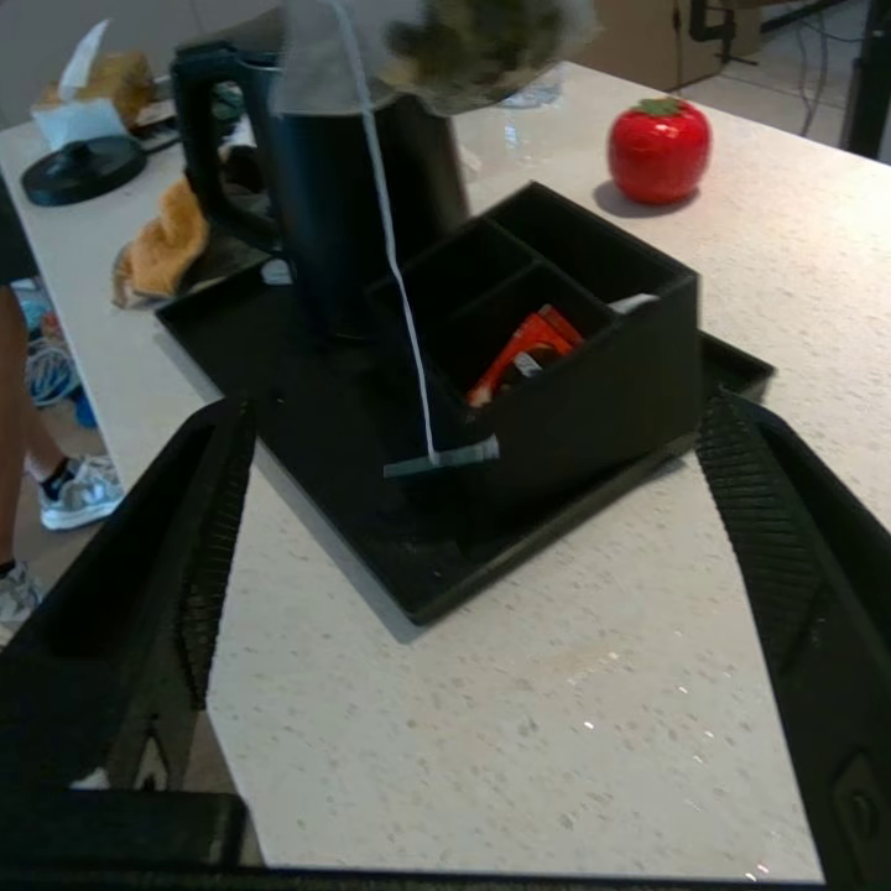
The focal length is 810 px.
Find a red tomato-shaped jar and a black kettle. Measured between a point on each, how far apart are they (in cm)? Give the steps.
Red tomato-shaped jar: pixel (660, 140), depth ≈ 57.8 cm
Black kettle: pixel (319, 230), depth ≈ 49.2 cm
Difference across the image ≈ 25.0 cm
Depth difference = 57.8 - 49.2 = 8.6 cm
Distance = √(difference across the image² + depth difference²) = √(25.0² + 8.6²) = 26.4 cm
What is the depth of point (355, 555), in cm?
40.3
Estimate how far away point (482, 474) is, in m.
0.365
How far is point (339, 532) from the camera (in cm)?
41.6
